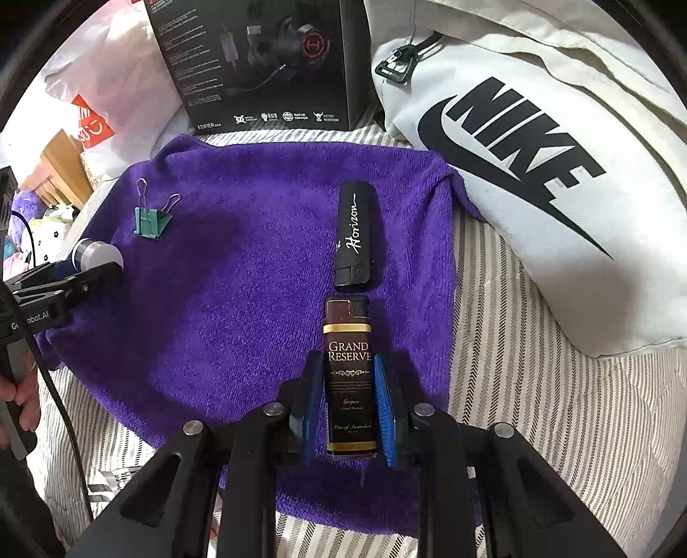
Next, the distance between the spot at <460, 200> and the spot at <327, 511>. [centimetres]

19.7 cm

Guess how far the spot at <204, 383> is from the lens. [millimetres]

The depth is 133 mm.

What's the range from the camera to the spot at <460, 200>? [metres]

Approximately 0.160 m.

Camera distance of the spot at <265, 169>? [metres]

0.186 m, roughly.

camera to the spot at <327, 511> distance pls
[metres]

Estimated at 0.091 m.

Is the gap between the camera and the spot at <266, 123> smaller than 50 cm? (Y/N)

Y

